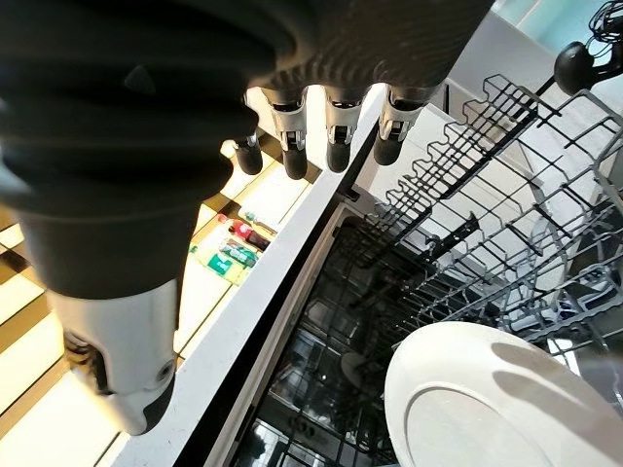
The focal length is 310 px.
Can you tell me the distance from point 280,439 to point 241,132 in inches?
17.87

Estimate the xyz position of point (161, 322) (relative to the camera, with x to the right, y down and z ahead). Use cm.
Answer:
(-3.2, 1.7, 7.3)

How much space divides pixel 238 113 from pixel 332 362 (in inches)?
20.57

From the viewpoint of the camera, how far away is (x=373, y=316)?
2.078ft

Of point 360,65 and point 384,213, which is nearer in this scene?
point 360,65

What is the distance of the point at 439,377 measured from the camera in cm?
23.7

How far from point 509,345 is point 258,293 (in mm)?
237

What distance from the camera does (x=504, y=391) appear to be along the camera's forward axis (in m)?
0.205

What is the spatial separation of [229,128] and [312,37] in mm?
28

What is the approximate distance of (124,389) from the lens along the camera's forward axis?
7.7 centimetres

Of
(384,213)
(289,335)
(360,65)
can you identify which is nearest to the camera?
(360,65)

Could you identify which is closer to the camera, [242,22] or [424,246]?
[242,22]

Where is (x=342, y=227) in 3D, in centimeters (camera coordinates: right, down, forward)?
(10.1, -5.1, 69.5)

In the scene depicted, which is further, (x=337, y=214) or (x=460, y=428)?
(x=337, y=214)

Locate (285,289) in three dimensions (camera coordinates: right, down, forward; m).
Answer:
(-0.017, 0.058, 0.441)

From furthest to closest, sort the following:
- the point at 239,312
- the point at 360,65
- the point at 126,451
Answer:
the point at 239,312 → the point at 126,451 → the point at 360,65

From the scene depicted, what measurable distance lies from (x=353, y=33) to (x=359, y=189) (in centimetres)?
63.0

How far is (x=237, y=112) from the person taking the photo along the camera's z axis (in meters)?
0.062

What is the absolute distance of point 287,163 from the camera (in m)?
0.191

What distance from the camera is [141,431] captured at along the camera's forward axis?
0.088m

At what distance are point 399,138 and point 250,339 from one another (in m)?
0.279

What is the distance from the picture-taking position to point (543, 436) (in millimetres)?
186

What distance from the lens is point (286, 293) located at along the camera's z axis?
438 mm
